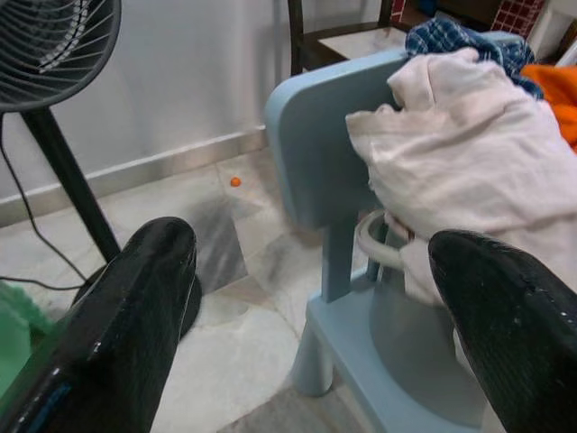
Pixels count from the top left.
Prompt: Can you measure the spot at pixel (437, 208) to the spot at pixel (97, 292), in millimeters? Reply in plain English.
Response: The distance is about 228 mm.

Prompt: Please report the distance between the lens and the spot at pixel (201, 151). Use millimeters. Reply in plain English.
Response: 1193 mm or so.

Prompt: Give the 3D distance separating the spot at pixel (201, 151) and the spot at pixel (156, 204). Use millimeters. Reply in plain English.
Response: They're about 227 mm apart.

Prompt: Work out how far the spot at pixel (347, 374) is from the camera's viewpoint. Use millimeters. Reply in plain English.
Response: Roughly 526 mm.

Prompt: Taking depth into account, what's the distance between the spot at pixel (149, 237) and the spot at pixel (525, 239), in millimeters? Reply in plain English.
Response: Somewhere around 227 mm.

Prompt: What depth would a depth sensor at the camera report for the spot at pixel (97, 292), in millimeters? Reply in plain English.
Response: It's 66 mm away.

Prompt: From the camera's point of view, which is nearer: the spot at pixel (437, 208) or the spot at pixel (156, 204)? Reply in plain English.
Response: The spot at pixel (437, 208) is the nearer one.

